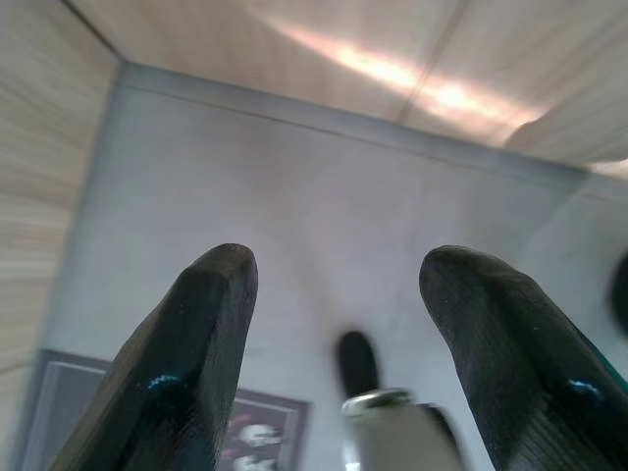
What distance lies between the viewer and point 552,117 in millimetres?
506

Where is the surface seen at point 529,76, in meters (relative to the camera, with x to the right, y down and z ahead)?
(0.234, -0.171, 0.429)

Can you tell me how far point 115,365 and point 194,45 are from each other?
23.44 inches

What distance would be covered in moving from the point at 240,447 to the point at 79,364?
307mm

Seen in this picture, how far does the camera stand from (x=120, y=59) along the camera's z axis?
2.267 feet

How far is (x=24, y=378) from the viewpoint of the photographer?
65.1 centimetres

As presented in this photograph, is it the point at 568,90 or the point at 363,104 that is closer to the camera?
the point at 568,90

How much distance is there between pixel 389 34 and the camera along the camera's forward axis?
0.421 meters

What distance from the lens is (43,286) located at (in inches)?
25.42

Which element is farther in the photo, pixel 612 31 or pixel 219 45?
pixel 219 45

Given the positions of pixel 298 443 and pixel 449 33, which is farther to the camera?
pixel 298 443

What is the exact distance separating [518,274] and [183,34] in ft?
1.908

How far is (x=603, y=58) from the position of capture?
1.220ft

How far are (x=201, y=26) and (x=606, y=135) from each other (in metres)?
0.548

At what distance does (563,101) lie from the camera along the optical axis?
46.3 centimetres

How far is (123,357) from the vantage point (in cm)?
6.1

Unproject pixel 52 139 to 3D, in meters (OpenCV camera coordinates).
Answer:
(-0.390, -0.139, 0.589)
